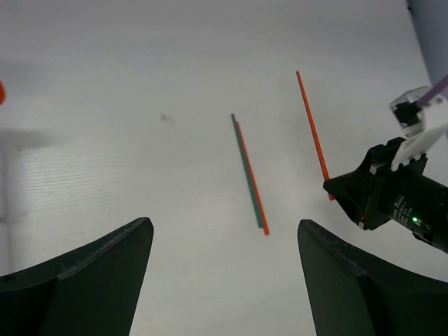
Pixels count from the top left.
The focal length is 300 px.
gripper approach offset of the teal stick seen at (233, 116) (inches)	12.7
